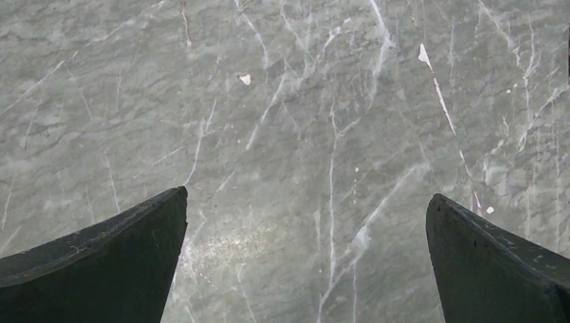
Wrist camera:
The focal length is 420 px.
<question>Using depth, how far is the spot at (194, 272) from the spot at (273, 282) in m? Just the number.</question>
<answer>0.068</answer>
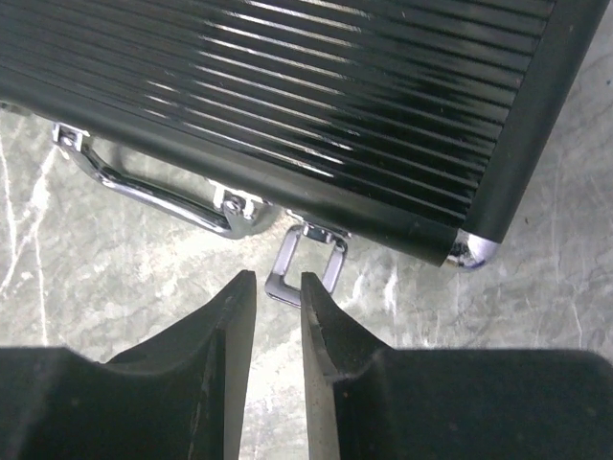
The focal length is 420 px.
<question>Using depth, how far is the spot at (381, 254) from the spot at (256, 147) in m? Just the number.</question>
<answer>0.089</answer>
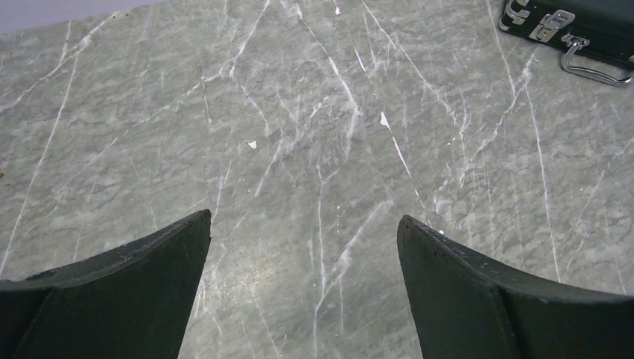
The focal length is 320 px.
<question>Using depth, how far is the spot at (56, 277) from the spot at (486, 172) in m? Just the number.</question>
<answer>0.447</answer>
